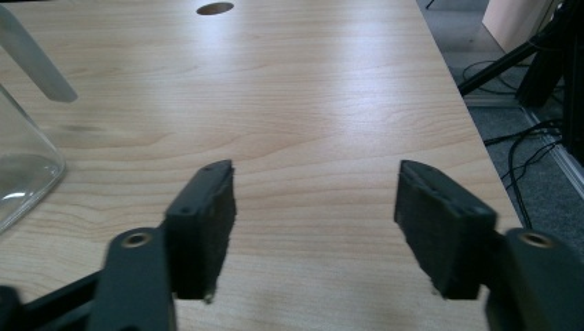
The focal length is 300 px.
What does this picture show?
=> A black two-fingered gripper is open over a light wood-grain tabletop, with part of a clear container at the left and dark cables on the floor to the right.
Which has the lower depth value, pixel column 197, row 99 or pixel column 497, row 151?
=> Pixel column 197, row 99.
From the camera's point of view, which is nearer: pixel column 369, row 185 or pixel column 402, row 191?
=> Pixel column 402, row 191.
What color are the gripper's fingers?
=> Black
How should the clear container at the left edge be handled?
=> Gently, with a light, steady grip
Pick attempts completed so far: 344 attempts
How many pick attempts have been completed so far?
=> 344 attempts
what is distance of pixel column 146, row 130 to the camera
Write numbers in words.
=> Twenty-one centimetres.
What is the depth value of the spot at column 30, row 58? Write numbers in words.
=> Eighteen centimetres.
